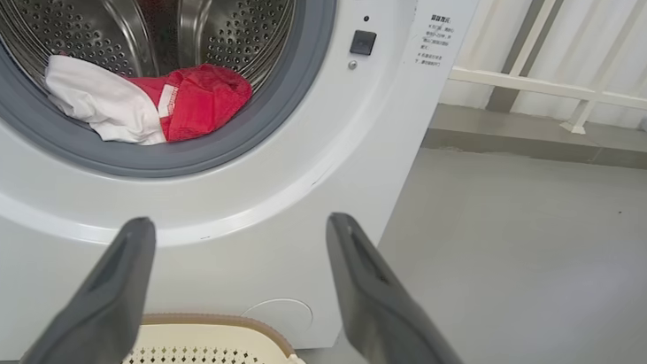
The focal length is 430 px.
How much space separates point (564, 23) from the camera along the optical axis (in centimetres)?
144.1

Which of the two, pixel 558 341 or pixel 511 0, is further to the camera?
pixel 511 0

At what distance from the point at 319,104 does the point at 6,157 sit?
0.310m

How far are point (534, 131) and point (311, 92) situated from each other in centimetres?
132.4

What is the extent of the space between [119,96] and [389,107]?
26.6cm

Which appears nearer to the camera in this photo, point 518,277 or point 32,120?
point 32,120

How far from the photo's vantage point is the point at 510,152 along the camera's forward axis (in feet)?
5.099

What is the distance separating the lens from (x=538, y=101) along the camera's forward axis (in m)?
1.582

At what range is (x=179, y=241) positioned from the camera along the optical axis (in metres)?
0.462

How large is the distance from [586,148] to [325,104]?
1401mm

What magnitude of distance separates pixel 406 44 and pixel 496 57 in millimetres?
1200

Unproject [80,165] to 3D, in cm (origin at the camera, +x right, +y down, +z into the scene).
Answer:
(-24.4, -1.7, 40.2)

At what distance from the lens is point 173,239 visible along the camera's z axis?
0.461 m

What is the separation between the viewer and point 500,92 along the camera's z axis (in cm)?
154.0

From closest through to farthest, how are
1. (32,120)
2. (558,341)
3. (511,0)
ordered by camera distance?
(32,120) < (558,341) < (511,0)

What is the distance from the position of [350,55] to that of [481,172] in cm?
110.3

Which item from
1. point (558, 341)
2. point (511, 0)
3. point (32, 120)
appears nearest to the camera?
point (32, 120)

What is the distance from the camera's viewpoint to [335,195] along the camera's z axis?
474 mm

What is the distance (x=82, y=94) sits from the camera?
378 mm

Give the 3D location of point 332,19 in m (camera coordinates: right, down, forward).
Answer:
(0.008, -0.144, 0.385)

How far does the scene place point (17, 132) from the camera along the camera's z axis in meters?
0.361

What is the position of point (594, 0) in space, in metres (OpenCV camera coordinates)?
(0.817, -0.552, 1.408)
